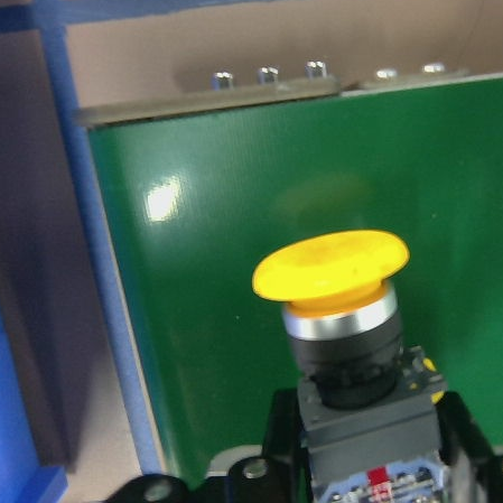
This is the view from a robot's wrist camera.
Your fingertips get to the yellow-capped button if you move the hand 1.1 cm to the left, 5.1 cm up and 2.2 cm back.
